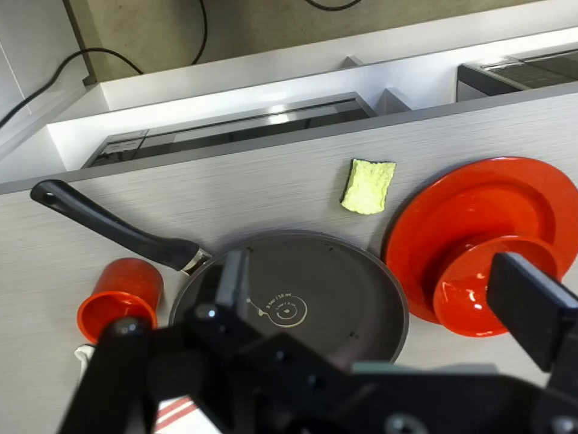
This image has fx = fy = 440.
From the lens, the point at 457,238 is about 572 mm away.
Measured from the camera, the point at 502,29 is 1232 mm away.
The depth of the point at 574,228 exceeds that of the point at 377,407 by 481 mm.
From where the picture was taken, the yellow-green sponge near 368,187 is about 532 mm away.
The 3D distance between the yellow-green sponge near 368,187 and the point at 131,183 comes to 282 mm.
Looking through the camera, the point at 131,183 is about 520 mm away.
